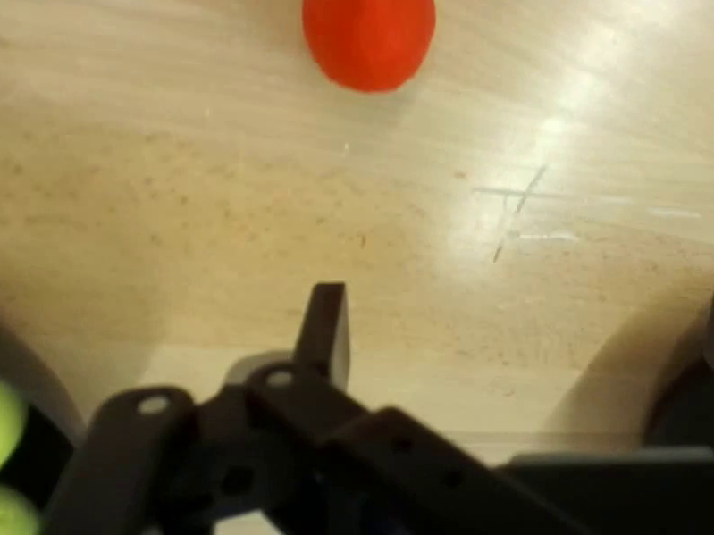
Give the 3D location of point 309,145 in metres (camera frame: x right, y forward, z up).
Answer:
(-0.017, 0.248, 0.045)

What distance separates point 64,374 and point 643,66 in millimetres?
261

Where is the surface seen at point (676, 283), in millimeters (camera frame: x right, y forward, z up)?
(159, 311, -8)

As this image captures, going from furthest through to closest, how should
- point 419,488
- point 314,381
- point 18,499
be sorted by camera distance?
point 18,499 → point 314,381 → point 419,488

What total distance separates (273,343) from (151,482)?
0.605 feet

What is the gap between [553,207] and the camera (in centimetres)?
28.0

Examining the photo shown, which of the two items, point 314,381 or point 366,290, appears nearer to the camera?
point 314,381

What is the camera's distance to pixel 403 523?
0.079m

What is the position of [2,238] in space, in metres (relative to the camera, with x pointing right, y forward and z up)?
(-0.120, 0.239, 0.009)

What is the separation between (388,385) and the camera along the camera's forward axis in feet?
0.969

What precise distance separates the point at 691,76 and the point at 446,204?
0.120 m

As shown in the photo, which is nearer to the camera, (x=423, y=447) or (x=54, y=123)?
(x=423, y=447)

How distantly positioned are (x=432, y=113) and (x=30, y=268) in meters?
0.155

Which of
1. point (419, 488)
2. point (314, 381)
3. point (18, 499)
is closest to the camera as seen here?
point (419, 488)

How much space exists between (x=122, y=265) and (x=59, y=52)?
74mm

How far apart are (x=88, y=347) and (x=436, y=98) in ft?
0.530

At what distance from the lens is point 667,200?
0.952 ft

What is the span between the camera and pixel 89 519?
3.28 inches

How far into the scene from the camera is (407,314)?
284 mm

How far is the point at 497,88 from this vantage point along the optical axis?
25.5 cm

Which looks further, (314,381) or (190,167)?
(190,167)

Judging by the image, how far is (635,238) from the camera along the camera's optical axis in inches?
11.61

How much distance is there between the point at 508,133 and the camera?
0.863 ft
